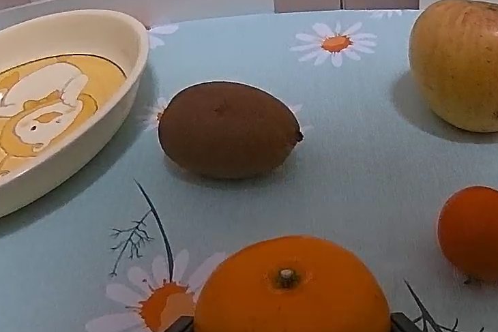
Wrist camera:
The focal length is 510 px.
If the gripper traveled in a straight line from the camera to each object, which trip would be shorter, the orange at column 290, row 318 or the brown kiwi?
a: the brown kiwi b: the orange
Answer: b
Cutting a taut straight cable from the camera to each object, which object, the orange at column 290, row 318 or the brown kiwi, gets the shorter cable?
a: the orange b: the brown kiwi
Answer: a
